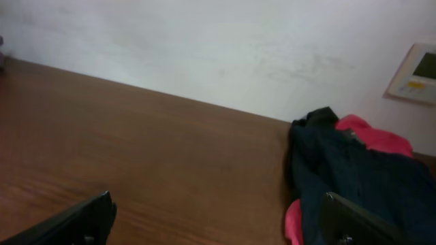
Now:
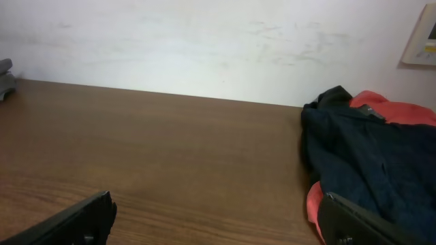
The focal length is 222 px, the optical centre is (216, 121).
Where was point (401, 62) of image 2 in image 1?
[386, 92]
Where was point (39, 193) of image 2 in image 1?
[21, 183]
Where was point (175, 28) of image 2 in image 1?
[177, 30]
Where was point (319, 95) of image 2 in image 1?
[308, 113]
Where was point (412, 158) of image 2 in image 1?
[385, 185]
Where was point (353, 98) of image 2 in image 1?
[339, 120]
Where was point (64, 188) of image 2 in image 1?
[48, 180]
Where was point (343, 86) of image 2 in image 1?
[331, 107]
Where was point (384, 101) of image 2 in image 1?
[367, 127]
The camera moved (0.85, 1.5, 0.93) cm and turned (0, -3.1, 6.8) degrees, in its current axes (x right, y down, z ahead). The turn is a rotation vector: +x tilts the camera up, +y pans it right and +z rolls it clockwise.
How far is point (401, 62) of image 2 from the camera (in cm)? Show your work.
In image 1: (386, 92)
Lens distortion: small
Without the rotation = (386, 92) rotated by (0, 3.1, -6.8) degrees = (401, 69)
Shift in y = 69 - 62 = 7 px, too small to triangulate
Depth by eye ~ 51.9 cm
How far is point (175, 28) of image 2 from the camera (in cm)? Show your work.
In image 1: (177, 30)
Lens distortion: small
Without the rotation = (177, 30) rotated by (0, 3.1, -6.8) degrees = (179, 35)
Shift in y = 35 - 28 = 7 px, too small to triangulate
Depth by eye ~ 56.8 cm
